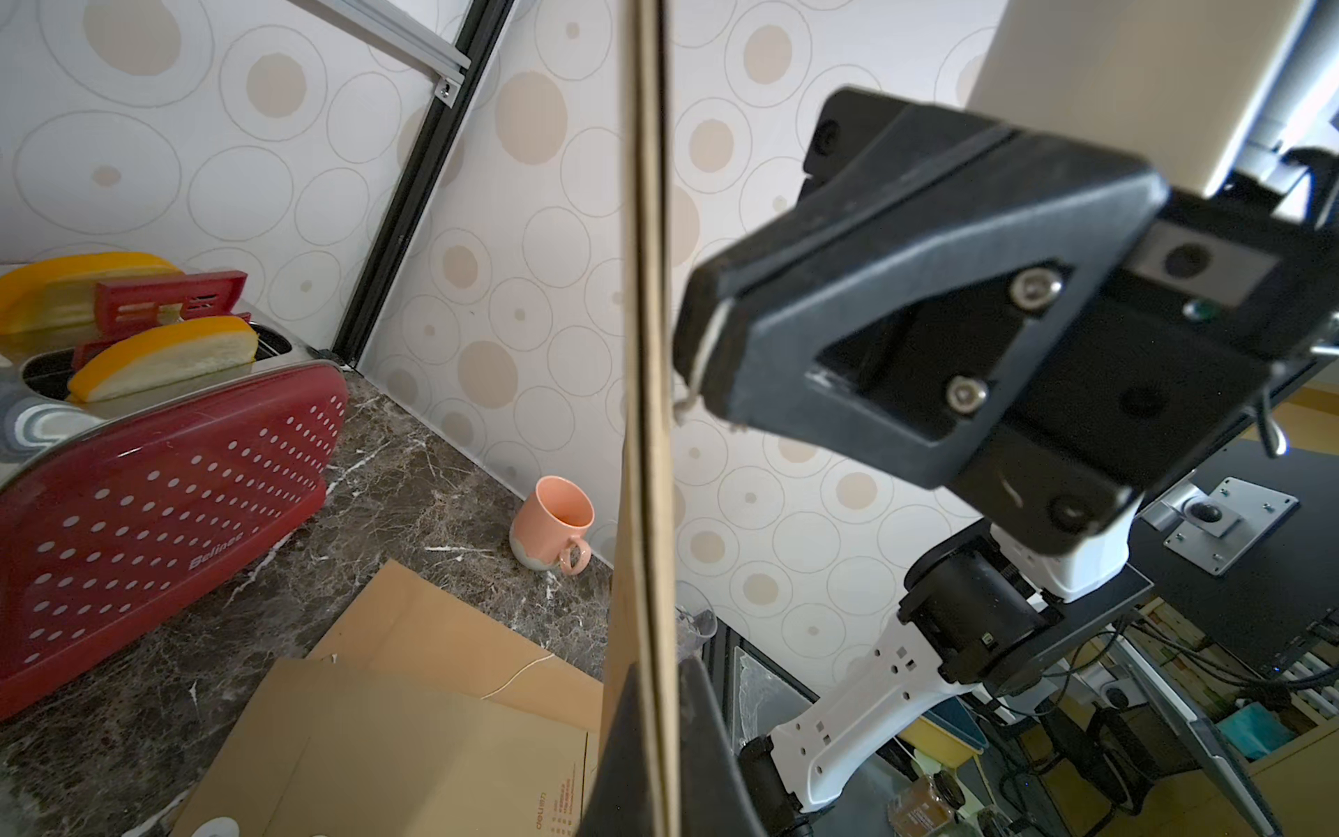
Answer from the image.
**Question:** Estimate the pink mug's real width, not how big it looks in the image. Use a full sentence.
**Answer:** The width of the pink mug is 103 mm.

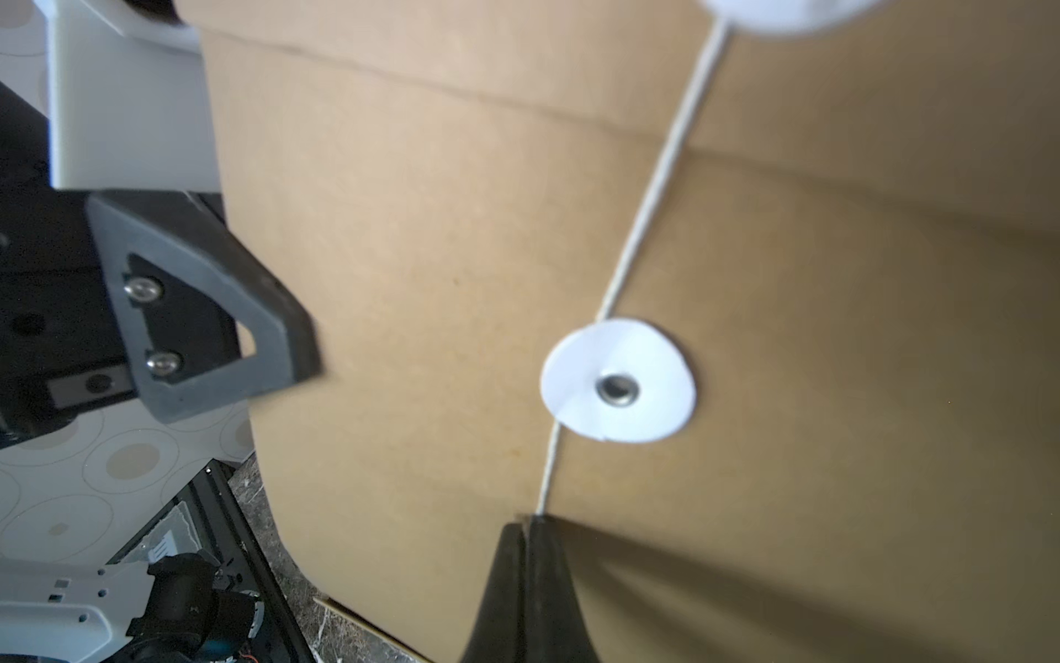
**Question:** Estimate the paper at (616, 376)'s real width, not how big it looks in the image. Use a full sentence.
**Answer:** The width of the paper at (616, 376) is 27 mm.

